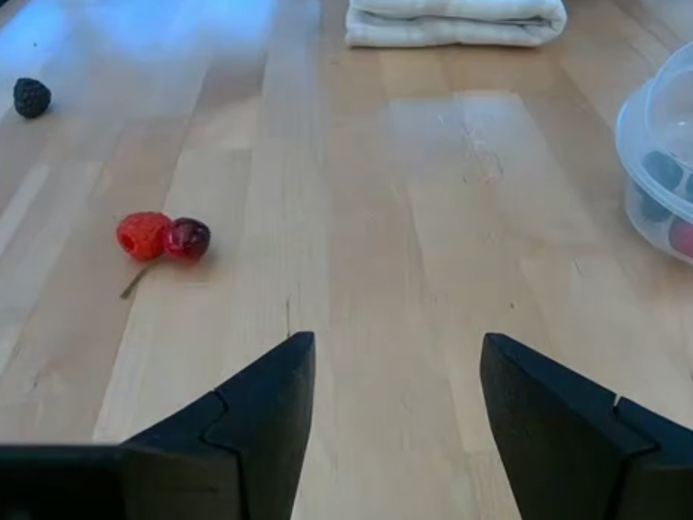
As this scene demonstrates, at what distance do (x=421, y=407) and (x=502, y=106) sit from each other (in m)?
0.238

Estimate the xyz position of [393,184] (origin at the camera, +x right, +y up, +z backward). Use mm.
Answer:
(28, 43, -283)

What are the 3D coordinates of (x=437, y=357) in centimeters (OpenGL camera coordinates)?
(3.8, -4.1, -20.2)

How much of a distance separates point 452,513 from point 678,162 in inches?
7.00

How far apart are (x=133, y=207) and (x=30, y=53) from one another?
0.260 meters

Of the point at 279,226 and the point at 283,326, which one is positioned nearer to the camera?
the point at 283,326

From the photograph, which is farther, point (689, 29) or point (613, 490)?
point (689, 29)

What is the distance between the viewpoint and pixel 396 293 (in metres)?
0.227

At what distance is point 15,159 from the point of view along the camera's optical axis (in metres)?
0.315

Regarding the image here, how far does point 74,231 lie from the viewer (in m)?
0.265

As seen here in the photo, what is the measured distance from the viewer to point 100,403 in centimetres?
19.4

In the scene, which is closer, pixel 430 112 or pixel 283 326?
pixel 283 326

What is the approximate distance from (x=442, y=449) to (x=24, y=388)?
0.556 feet

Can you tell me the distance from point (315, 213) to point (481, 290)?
0.322ft

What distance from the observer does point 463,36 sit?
392 mm

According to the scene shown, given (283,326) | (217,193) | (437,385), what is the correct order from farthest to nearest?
1. (217,193)
2. (283,326)
3. (437,385)

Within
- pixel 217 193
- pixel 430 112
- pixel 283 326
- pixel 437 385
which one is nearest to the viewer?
pixel 437 385

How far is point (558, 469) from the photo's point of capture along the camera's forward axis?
0.236 ft

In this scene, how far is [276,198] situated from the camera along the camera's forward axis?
0.278m

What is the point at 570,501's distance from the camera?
0.226ft

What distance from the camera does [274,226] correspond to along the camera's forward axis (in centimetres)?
26.2

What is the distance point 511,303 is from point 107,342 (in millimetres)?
181

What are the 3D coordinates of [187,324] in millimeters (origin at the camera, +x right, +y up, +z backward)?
(-71, -29, -219)
